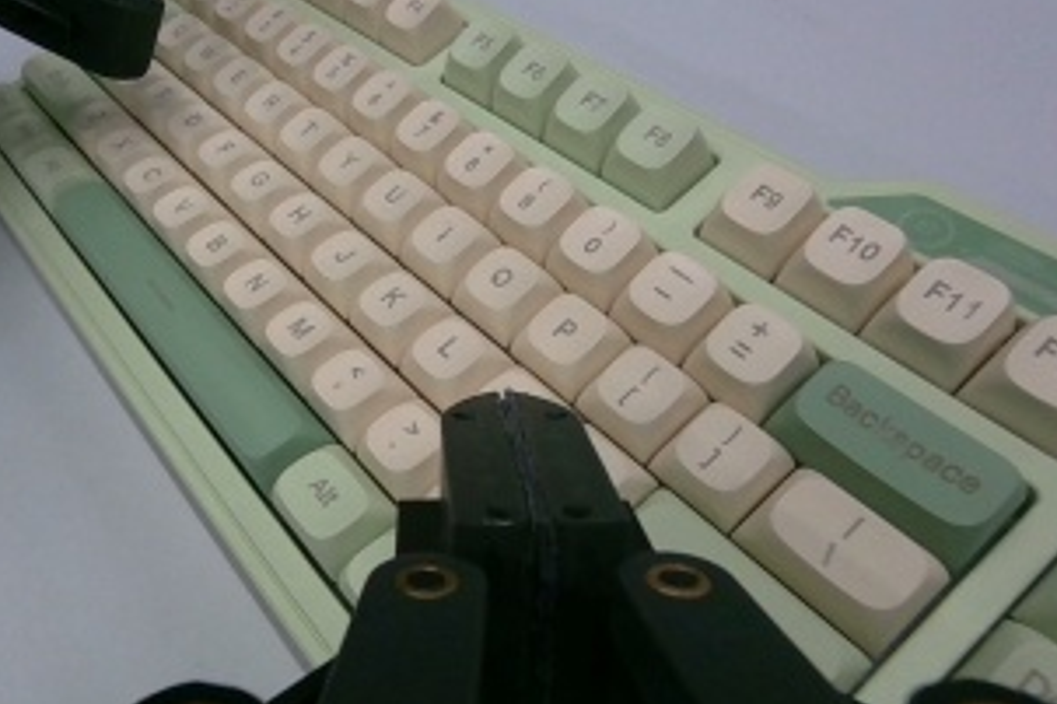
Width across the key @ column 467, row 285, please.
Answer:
1.7 cm
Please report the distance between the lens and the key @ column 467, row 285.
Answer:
16.1 cm
